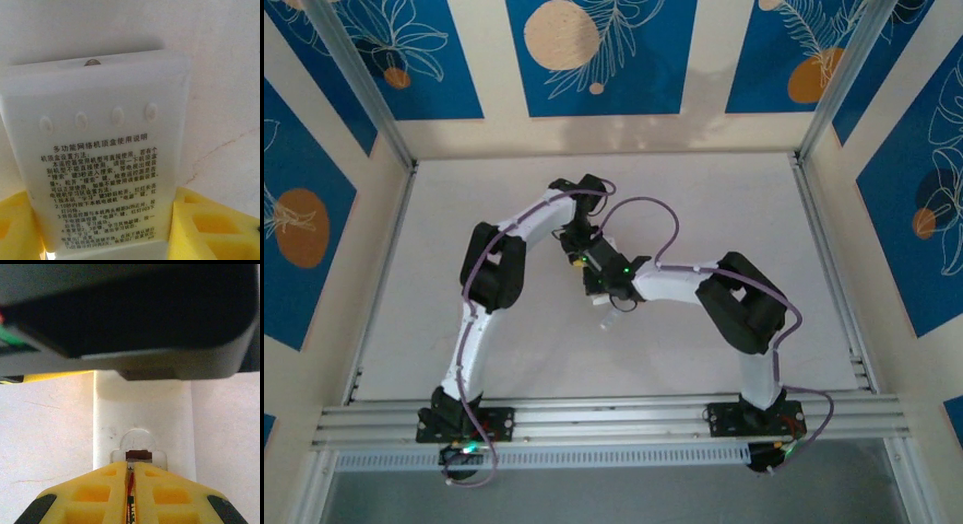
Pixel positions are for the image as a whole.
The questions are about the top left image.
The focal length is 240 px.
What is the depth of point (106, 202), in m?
0.071
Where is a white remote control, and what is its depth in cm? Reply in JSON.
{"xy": [94, 126], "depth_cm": 5.9}
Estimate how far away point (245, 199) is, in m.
0.111
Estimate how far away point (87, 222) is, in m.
0.074
